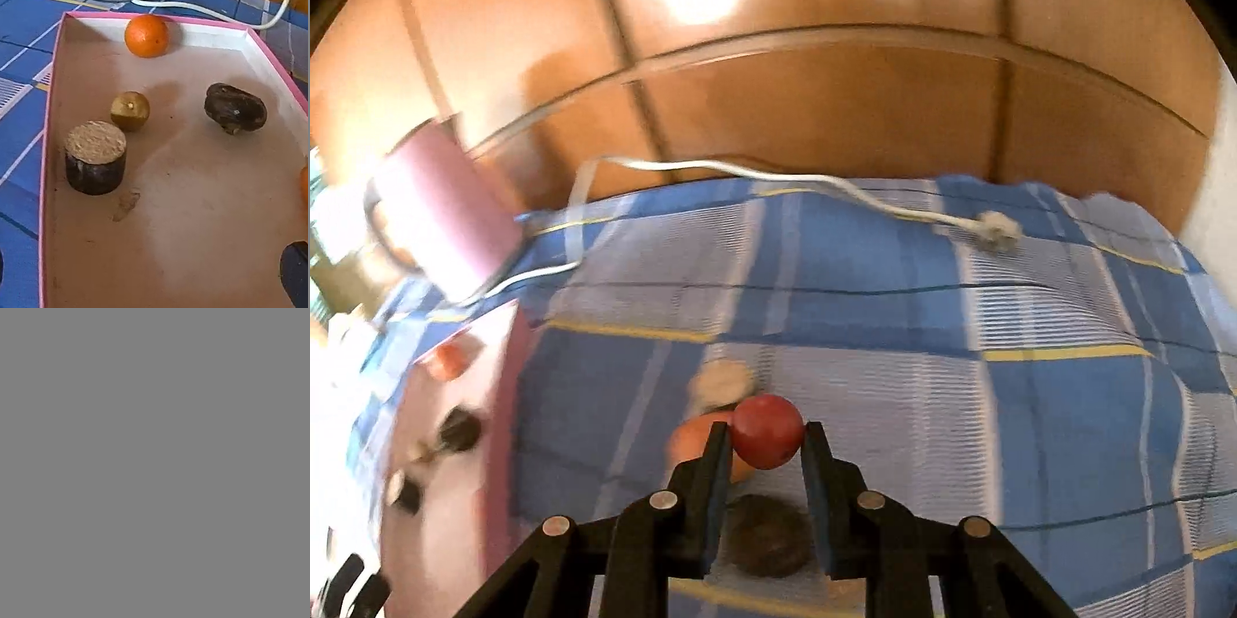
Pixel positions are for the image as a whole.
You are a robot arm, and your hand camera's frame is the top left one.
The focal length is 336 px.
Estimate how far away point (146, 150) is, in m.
0.22
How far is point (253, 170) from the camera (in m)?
0.22
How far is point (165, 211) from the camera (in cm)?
18.9
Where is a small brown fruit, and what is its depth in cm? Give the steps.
Pixel: (129, 110)
Edge pixels: (129, 91), (129, 132)
Span in pixels = 132 − 91 = 41 px
Physical span ≈ 2.6 cm
Distance from the camera = focal length × physical span ÷ span in pixels = 336 × 2.6 ÷ 41 = 21.3 cm
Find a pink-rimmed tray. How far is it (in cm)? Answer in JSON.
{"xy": [270, 182], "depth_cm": 21.3}
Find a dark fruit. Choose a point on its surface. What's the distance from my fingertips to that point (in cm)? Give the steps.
Where the fingertips would meet: pixel (139, 231), depth ≈ 13.1 cm
Dark fruit: pixel (234, 108), depth ≈ 21.9 cm
Ahead = object depth − fingertip depth = 21.9 − 13.1 = 8.8 cm
Right of the fingertips ≈ 6.4 cm
Down from the fingertips ≈ -5.9 cm
Distance = √(ahead² + right² + down²) = √(8.8² + 6.4² + (-5.9)²) = 12.4 cm
